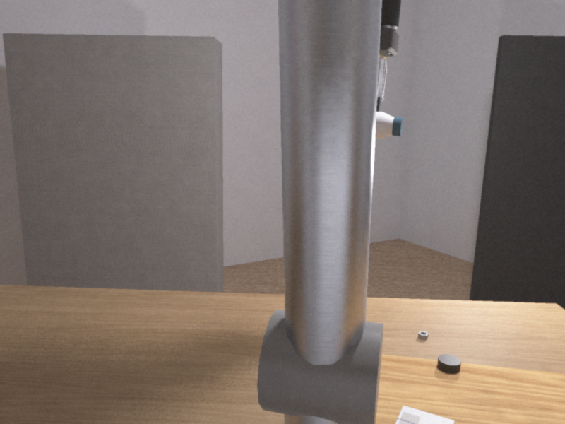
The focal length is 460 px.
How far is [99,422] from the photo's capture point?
1.927 ft

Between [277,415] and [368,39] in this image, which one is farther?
[277,415]

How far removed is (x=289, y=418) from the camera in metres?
0.455

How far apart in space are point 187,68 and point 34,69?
0.657 meters

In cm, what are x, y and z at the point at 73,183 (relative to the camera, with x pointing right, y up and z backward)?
(-93.4, 12.8, -207.2)

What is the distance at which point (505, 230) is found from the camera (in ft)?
7.741

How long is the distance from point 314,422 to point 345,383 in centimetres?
5.9

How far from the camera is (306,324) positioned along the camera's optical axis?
0.407 metres

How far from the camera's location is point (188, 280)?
2.148 meters

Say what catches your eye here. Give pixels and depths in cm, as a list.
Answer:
- cap (449, 364): 71.4 cm

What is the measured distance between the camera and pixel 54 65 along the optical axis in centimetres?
196.8

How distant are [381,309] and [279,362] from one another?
56.3cm

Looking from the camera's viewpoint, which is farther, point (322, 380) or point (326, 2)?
point (322, 380)

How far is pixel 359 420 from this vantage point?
414 mm

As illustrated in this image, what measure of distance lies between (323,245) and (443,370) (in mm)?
461

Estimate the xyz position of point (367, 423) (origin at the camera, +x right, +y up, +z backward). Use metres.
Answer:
(0.076, -0.189, -0.415)

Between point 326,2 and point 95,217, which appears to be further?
point 95,217

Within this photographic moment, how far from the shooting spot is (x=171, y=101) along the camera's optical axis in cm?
198.2
